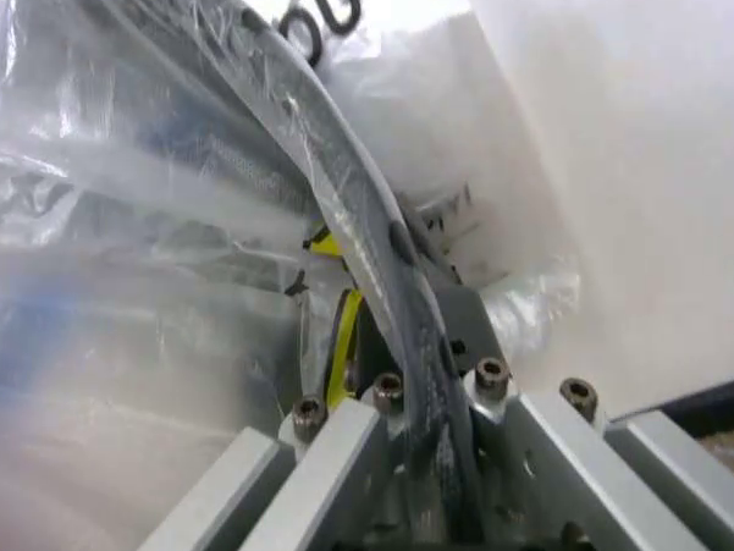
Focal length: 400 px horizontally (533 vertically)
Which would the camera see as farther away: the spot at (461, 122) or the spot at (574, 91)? spot at (574, 91)
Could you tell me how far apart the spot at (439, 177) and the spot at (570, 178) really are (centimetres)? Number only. 12.9
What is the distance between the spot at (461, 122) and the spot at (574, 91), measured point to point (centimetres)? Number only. 10.8
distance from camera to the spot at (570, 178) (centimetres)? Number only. 32.4
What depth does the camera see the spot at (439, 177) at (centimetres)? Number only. 27.4
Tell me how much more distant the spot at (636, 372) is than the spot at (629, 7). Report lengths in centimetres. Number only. 13.2
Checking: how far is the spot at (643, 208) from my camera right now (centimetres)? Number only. 32.7
